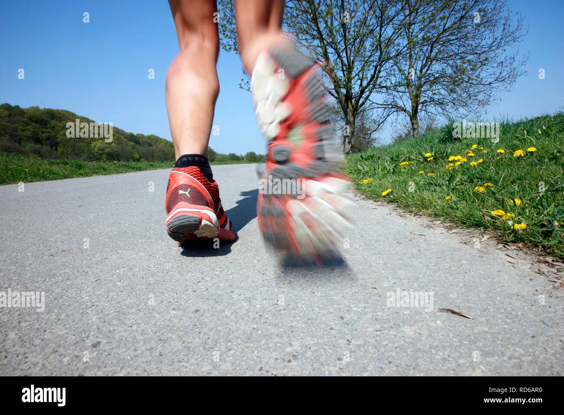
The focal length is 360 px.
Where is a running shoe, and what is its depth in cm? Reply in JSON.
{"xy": [296, 159], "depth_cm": 44.1}
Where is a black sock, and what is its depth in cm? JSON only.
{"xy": [196, 163], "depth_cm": 56.5}
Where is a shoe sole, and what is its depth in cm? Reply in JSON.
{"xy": [195, 230], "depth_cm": 52.5}
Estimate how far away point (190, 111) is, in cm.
56.8
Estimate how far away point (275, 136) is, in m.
0.456
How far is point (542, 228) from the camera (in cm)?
57.8
